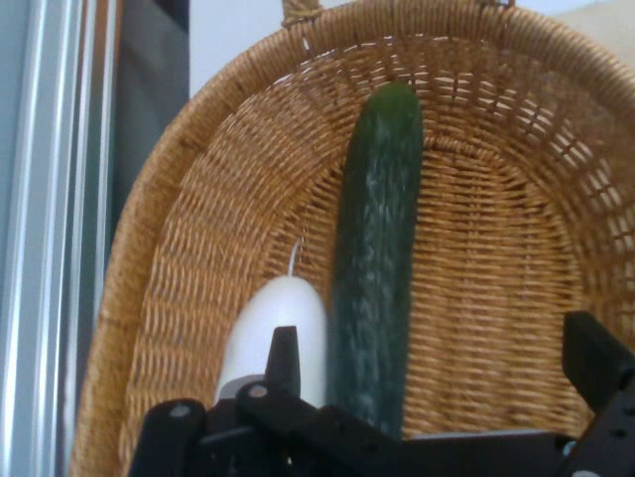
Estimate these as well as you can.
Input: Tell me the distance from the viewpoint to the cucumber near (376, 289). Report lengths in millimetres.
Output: approximately 259 mm
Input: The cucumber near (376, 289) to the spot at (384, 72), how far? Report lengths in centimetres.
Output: approximately 11.0 cm
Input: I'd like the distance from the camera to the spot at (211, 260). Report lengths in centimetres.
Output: approximately 31.8 cm
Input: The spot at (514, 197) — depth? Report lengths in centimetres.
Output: approximately 29.4 cm
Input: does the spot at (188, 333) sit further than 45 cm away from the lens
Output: no
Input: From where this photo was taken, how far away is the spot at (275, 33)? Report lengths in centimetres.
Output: approximately 28.0 cm
